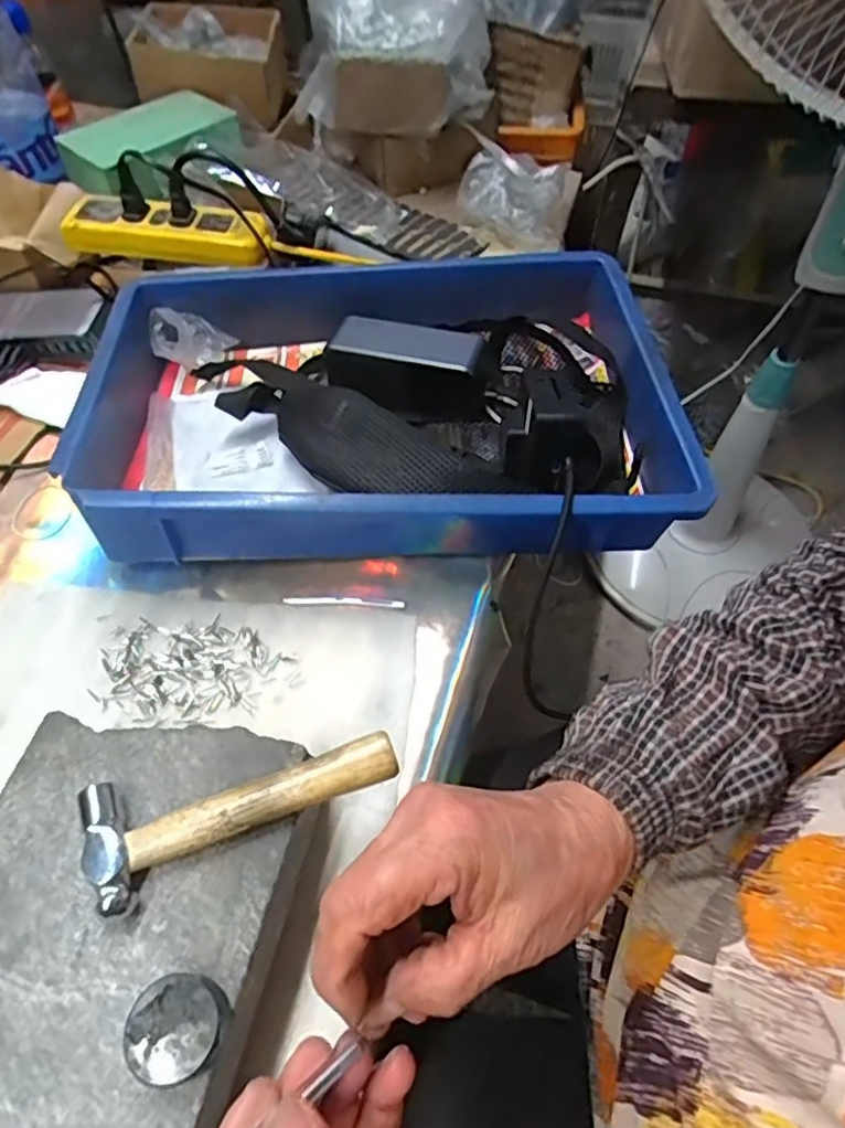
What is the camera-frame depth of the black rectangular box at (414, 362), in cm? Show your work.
Opposite edges: (324, 357), (485, 382)
Physical size across the line of sight ≈ 13.9 cm
Size in pixels = √((485 − 324)² + (382 − 357)²) = 163 px
Focal length ≈ 660 px
Depth = focal length × physical size ÷ size in pixels = 660 × 13.9 ÷ 163 = 56.3 cm
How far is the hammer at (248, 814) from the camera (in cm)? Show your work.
Opposite edges: (88, 884), (386, 733)
Physical size across the line of sight ≈ 16.6 cm
Size in pixels = √((386 − 88)² + (884 − 733)²) = 334 px
Depth = focal length × physical size ÷ size in pixels = 660 × 16.6 ÷ 334 = 32.8 cm
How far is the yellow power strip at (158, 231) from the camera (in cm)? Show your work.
Opposite edges: (61, 221), (270, 243)
Physical size across the line of sight ≈ 19.5 cm
Size in pixels = √((270 − 61)² + (243 − 221)²) = 210 px
Depth = focal length × physical size ÷ size in pixels = 660 × 19.5 ÷ 210 = 61.3 cm
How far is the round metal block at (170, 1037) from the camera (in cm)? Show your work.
Opposite edges: (173, 972), (173, 1088)
Physical size across the line of sight ≈ 4.8 cm
Size in pixels = 1088 − 972 = 116 px
Depth = focal length × physical size ÷ size in pixels = 660 × 4.8 ÷ 116 = 27.3 cm
